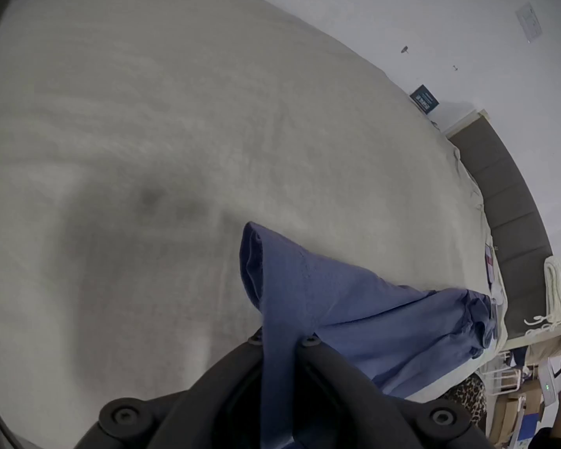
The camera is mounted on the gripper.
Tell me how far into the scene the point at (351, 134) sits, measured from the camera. ~32.8 cm
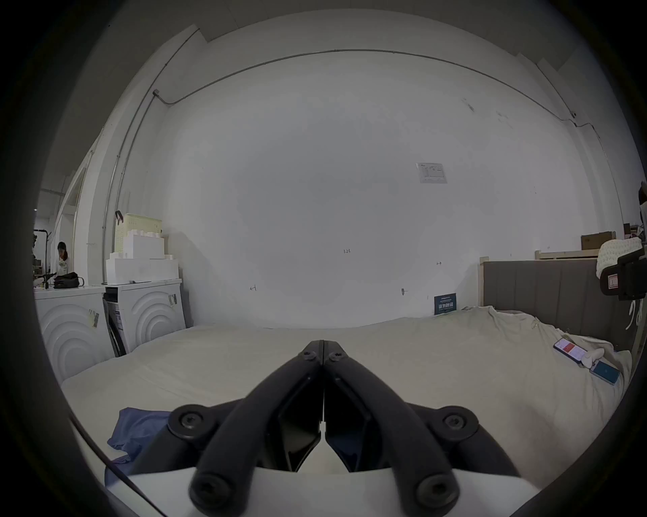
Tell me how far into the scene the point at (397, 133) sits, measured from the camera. ~116.8 cm
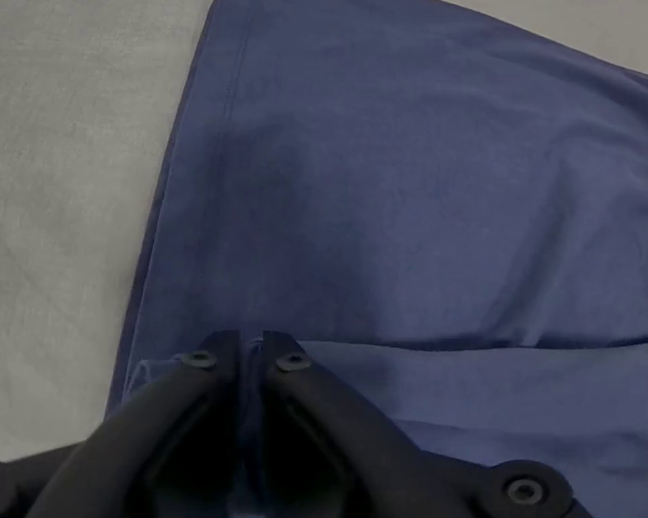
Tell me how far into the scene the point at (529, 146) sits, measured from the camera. ~18.3 cm
